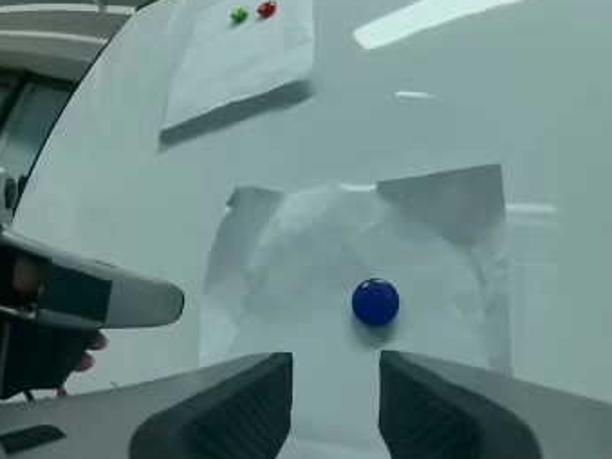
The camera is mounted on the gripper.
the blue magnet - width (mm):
28
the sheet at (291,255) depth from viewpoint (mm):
193
